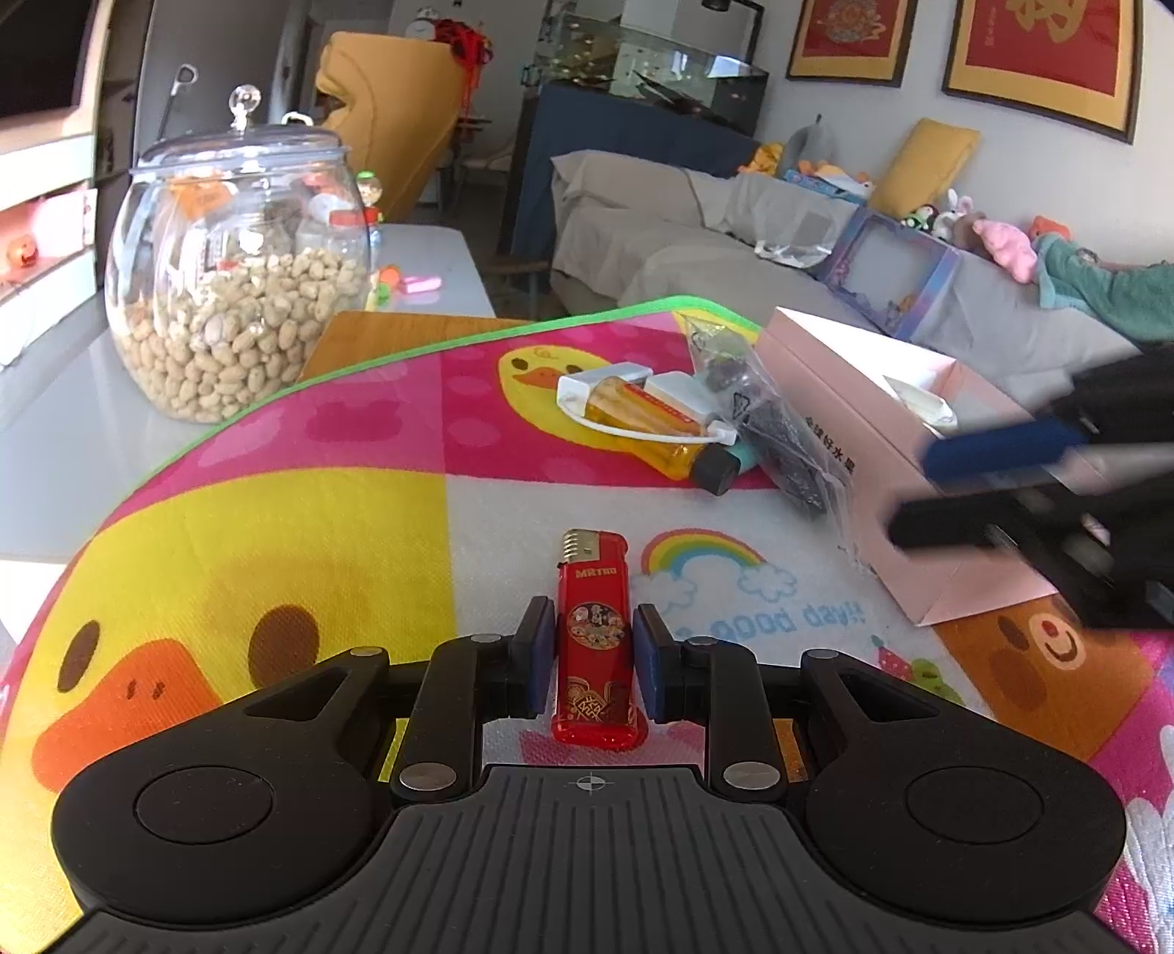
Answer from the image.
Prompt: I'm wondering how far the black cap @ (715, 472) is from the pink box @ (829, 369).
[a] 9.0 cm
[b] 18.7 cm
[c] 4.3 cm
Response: a

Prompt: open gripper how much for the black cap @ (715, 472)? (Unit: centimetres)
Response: 2.0 cm

